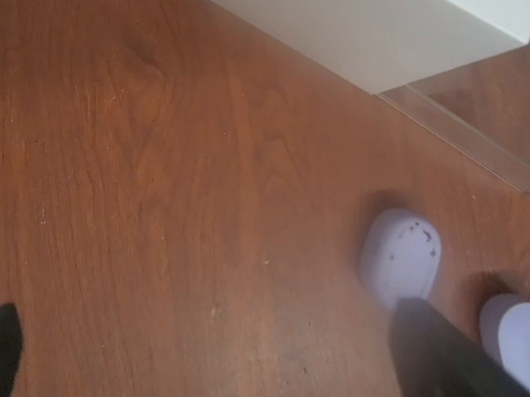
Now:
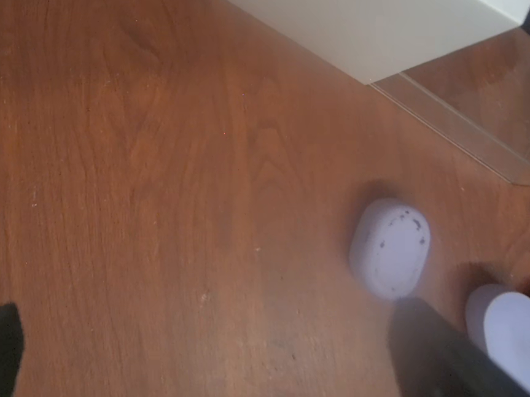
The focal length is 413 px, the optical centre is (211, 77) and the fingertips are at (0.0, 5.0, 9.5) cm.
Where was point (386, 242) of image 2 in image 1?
[396, 254]
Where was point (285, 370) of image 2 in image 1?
[296, 383]
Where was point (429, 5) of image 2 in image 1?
[433, 23]
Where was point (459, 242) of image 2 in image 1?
[471, 251]
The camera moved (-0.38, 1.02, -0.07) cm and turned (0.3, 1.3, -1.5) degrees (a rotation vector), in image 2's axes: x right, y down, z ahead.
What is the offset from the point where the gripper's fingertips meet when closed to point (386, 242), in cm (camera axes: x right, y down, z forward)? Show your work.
In image 1: (396, 254)
Lens distortion: small
Without the rotation = (396, 254) rotated by (-0.3, -1.3, 1.5) degrees = (381, 259)
Disparity in y = 259 - 242 = 17 px
Pixels from centre = 259 - 77 = 182 px
Depth = (focal length × move down - pixels from centre × move ahead) / disparity = (413 × 1.02 - 182 × (-0.07)) / 17 = (421.26 - (-12.74)) / 17 = 434 / 17 = 25.5 cm
Right of the camera ≈ 10.9 cm
Down from the camera ≈ 9.6 cm
Offset = (right, down, depth) - fingertips = (10.9, 9.6, 25.5) - (0.0, 5.0, 9.5) = (10.9, 4.6, 16.0) cm
Between the fingers? no
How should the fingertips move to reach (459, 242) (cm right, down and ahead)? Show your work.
In image 1: (471, 251)
Lens distortion: small, but non-square pixels can throw off triangulation
Estimated depth ≈ 28.6 cm
Right of the camera ≈ 17.3 cm
Down from the camera ≈ 10.8 cm
Offset = (right, down, depth) - fingertips = (17.3, 10.8, 28.6) - (0.0, 5.0, 9.5) = (17.3, 5.8, 19.1) cm
Between the fingers? no
